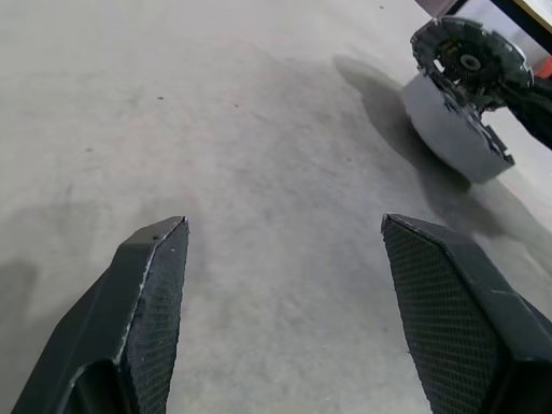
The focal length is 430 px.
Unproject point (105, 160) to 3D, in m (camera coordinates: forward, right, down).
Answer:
(0.142, -0.059, -0.016)

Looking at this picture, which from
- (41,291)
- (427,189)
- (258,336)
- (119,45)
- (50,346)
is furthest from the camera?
(427,189)

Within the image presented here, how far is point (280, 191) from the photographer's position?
18.1cm

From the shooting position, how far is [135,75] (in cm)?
17.8

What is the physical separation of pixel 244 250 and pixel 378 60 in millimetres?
259

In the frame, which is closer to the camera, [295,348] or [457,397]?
[457,397]

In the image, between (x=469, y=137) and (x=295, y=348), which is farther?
(x=469, y=137)

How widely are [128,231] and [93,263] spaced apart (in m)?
0.016

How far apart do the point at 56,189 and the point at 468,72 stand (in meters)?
0.267

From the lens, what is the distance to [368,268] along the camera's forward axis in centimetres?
18.2

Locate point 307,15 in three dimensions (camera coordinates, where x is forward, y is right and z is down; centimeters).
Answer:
(33.4, 2.5, -15.3)

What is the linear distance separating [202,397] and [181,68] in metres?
0.149

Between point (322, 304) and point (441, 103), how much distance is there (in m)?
0.166

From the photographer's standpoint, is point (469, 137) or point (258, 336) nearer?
point (258, 336)

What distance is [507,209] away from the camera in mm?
301

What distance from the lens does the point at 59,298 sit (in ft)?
0.352

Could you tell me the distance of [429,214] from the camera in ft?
0.783

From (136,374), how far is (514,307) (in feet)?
0.196

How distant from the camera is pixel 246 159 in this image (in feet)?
0.599

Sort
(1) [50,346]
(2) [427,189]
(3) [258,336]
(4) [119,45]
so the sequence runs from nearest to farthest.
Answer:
1. (1) [50,346]
2. (3) [258,336]
3. (4) [119,45]
4. (2) [427,189]

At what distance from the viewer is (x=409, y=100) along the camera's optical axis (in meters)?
0.276

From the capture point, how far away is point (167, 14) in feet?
0.733

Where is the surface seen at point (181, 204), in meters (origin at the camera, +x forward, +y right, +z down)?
(0.148, -0.034, -0.001)
